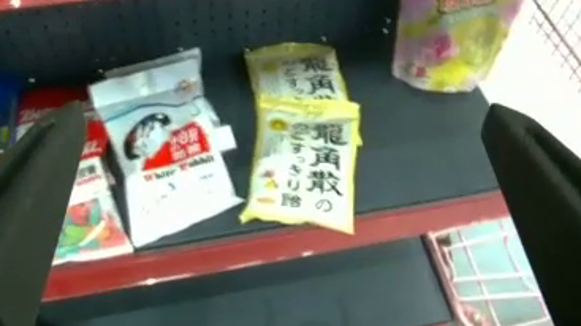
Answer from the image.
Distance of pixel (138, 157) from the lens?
It's roughly 24.5 inches from the lens.

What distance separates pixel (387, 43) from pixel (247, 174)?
~12.8 inches

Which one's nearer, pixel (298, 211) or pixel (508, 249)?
Pixel (298, 211) is closer to the camera.

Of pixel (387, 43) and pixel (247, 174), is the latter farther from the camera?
no

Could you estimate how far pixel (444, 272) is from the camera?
Estimated at 41.0 inches.

